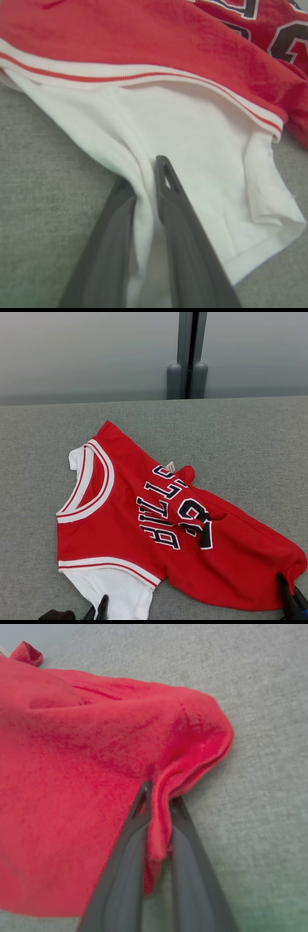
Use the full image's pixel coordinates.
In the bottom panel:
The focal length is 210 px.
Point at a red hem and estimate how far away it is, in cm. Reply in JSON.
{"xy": [187, 757], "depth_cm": 9.1}
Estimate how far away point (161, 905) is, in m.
0.08
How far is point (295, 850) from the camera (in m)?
0.07
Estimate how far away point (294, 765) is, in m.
0.08
